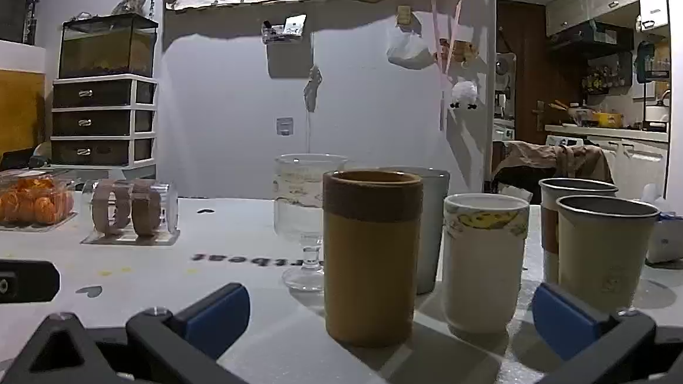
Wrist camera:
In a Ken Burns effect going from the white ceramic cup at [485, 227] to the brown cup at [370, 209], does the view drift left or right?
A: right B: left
B: left
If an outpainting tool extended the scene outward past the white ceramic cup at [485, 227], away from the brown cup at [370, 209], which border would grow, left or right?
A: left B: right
B: right
